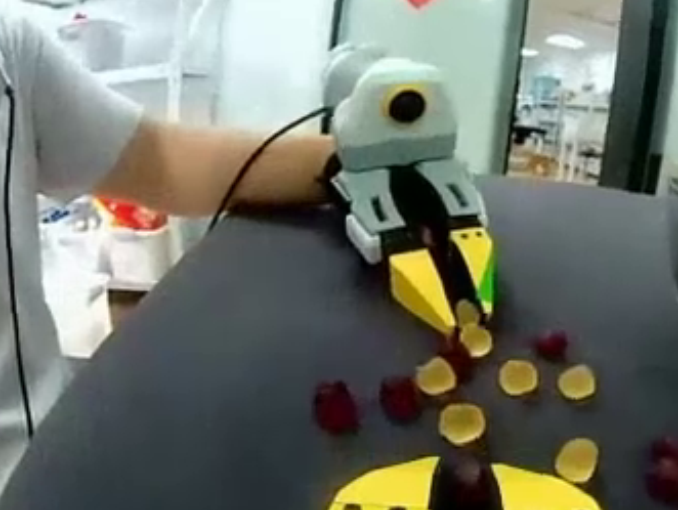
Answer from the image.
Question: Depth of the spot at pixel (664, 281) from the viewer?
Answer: 25.6 cm

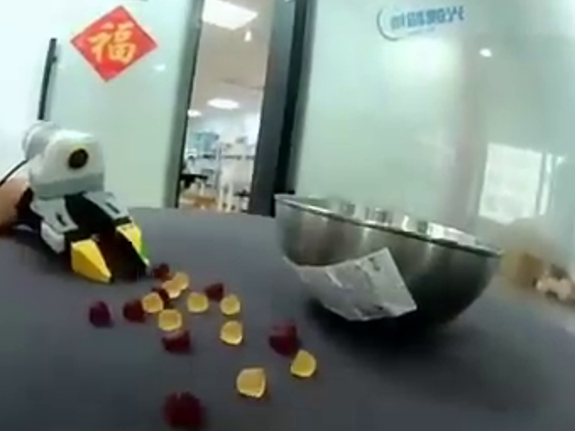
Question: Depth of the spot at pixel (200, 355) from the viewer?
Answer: 18.2 cm

